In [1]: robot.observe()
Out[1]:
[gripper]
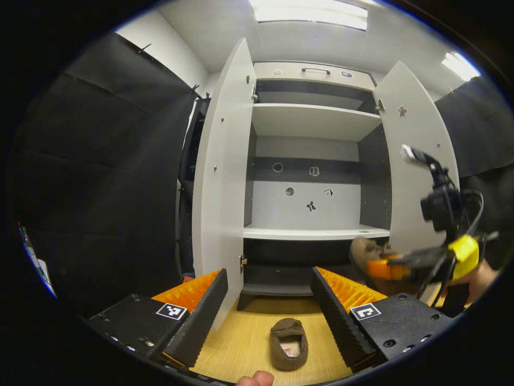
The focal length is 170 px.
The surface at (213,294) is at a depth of 0.108m.
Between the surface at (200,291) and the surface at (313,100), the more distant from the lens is the surface at (313,100).
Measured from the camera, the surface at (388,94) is 0.366m away.
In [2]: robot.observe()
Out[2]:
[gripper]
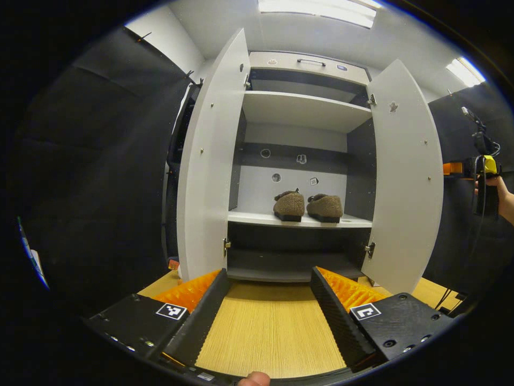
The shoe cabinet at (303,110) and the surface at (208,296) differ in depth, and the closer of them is the surface at (208,296).
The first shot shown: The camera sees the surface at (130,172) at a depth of 0.697m.
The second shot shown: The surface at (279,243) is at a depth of 0.737m.
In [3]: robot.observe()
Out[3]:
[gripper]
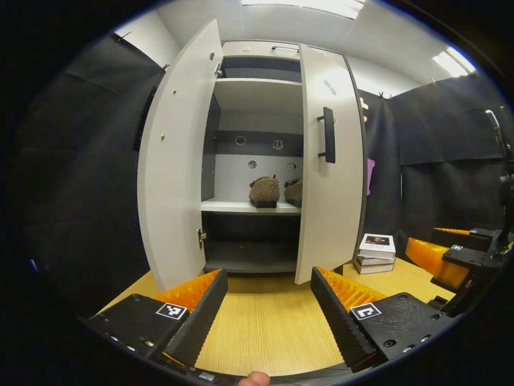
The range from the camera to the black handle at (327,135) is 0.320m.
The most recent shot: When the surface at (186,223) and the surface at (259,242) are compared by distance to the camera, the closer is the surface at (186,223).
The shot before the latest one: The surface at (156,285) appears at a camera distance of 0.488m.
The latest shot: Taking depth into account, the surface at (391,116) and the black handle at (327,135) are 1.265m apart.
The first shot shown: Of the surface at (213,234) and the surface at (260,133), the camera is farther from the surface at (260,133).
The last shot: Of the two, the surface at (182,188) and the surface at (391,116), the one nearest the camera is the surface at (182,188).
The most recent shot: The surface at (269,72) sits 0.567m from the camera.
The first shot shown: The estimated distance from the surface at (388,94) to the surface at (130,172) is 1.185m.
